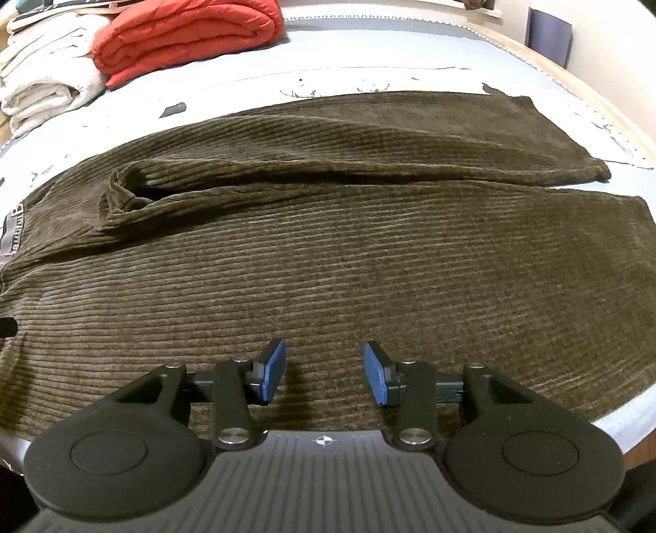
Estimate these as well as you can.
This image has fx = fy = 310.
<question>Is pixel (x=322, y=20) less than 40 cm away from where the picture was taken?
(a) No
(b) Yes</question>
<answer>a</answer>
<question>What is the distance between the camera and pixel (x=566, y=200)?
(a) 53 cm
(b) 25 cm</question>
<answer>b</answer>
<question>Looking at this photo, is pixel (x=509, y=76) farther from the camera than pixel (x=175, y=234)?
(a) Yes
(b) No</question>
<answer>a</answer>
